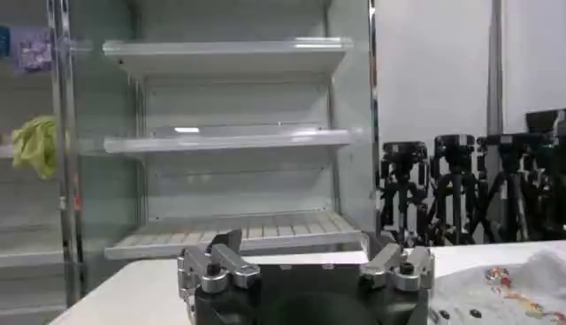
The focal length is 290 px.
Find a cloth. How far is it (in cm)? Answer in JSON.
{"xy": [34, 139], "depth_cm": 94.4}
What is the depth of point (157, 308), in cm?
47.2
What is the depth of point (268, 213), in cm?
141.5
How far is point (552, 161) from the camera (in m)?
1.367
